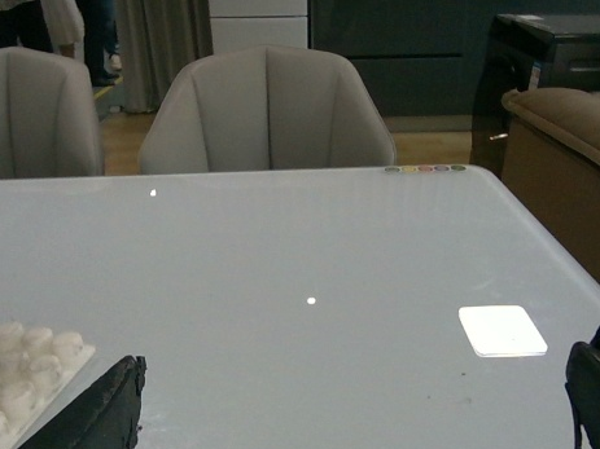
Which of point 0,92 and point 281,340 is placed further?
point 0,92

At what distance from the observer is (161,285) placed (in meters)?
0.585

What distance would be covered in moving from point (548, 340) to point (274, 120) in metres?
0.668

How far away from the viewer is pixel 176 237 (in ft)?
2.243

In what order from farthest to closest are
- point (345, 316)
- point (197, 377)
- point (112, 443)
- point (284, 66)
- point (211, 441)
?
point (284, 66) > point (345, 316) > point (197, 377) > point (211, 441) > point (112, 443)

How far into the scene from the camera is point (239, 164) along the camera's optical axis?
101.4 cm

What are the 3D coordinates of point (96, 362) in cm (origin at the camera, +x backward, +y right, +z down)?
(-46.8, -18.8, 12.8)

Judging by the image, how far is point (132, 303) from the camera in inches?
21.79

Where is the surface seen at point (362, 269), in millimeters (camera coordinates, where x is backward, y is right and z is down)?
(-608, 73, 54)

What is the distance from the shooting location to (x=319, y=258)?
63.3cm

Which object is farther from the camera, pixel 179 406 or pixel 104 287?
pixel 104 287

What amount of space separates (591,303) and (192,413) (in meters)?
0.426

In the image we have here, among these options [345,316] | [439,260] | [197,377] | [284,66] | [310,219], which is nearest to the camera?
[197,377]

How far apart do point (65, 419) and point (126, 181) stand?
812 mm

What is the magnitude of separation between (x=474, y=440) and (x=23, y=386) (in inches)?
14.09

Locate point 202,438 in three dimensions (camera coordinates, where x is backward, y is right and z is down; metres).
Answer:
(-0.395, -0.076, 0.167)

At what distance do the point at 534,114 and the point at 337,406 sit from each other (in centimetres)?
129.4

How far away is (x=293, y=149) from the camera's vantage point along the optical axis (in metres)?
1.017

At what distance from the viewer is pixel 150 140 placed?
92.1 cm

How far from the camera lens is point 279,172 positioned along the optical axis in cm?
86.7

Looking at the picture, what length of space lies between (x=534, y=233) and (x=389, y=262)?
8.37 inches

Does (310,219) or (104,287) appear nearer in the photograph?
(104,287)

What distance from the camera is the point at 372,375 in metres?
0.455
